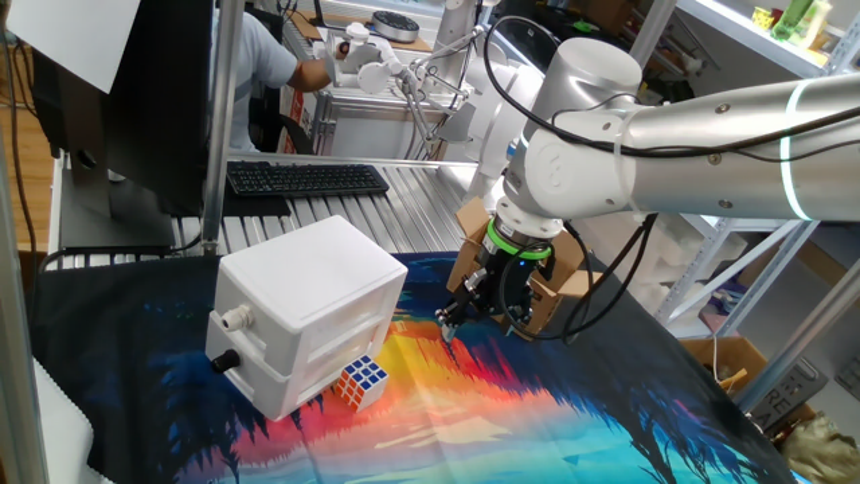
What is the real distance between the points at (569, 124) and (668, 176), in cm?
10.5
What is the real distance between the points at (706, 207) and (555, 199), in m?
0.132
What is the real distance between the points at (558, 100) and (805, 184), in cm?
31.0
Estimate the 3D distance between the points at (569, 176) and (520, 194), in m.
0.199
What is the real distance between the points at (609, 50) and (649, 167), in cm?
19.8
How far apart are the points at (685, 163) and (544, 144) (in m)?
0.135
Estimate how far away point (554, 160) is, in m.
0.552
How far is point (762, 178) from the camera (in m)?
0.421
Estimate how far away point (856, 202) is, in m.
0.388
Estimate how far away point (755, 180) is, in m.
0.425
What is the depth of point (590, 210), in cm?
54.4
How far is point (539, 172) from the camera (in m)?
0.568
